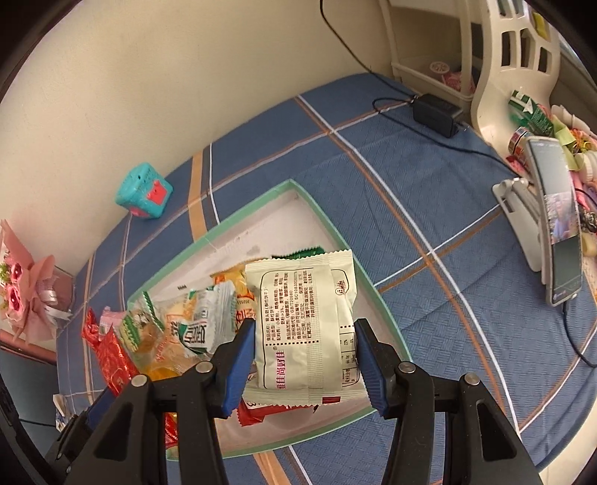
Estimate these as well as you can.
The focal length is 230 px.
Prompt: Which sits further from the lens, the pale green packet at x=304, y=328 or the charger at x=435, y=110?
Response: the charger

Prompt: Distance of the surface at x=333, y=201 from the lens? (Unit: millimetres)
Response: approximately 243 millimeters

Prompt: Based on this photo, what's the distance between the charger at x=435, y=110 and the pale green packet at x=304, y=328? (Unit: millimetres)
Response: approximately 306 millimeters

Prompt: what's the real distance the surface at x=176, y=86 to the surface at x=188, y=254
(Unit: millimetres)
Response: approximately 330 millimeters

